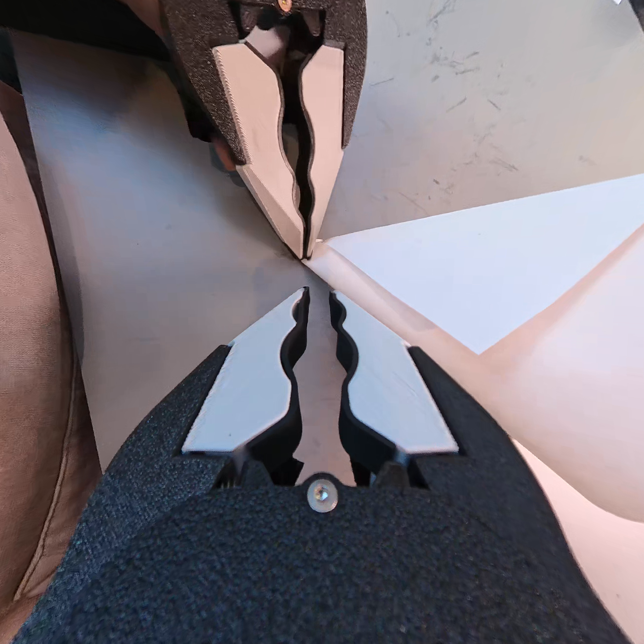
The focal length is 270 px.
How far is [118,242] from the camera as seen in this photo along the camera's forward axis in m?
0.166

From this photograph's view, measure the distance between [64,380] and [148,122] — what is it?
0.170 metres

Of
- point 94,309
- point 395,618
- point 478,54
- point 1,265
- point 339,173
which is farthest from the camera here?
point 478,54

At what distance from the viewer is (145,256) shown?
0.168m

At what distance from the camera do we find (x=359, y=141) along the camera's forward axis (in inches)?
8.24

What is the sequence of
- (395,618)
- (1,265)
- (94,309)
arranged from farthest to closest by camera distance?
(94,309), (1,265), (395,618)

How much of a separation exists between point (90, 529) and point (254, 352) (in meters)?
0.055

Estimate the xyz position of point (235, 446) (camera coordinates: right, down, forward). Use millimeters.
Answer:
(-20, 29, 64)

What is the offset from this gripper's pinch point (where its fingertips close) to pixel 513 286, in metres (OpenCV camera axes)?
(0.154, -0.014, 0.064)

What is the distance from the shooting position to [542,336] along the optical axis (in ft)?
0.702

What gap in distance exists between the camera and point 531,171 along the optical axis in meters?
0.235

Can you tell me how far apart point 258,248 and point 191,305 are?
0.187 feet

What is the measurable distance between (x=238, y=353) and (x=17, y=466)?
0.401 feet

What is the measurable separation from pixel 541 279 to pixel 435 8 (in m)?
0.262

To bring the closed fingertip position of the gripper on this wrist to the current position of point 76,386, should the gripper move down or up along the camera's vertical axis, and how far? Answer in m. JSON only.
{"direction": "down", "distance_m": 0.050}

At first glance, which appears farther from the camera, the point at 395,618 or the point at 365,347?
the point at 365,347

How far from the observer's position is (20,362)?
12.3 cm

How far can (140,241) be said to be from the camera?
0.168 m

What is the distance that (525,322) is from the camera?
0.215 m

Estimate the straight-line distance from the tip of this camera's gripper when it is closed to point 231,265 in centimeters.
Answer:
6.8

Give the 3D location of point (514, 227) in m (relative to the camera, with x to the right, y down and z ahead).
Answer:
(0.160, -0.079, 0.225)

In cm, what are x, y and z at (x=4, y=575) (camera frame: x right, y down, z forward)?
(-14.1, 11.3, 12.0)

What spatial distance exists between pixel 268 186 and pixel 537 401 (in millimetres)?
237

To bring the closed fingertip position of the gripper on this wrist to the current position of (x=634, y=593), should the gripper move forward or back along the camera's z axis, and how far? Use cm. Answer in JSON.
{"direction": "forward", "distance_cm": 3.6}

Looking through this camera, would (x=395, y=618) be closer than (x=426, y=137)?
Yes

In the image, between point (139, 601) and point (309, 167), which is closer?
point (139, 601)

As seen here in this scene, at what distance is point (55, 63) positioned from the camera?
0.176 metres
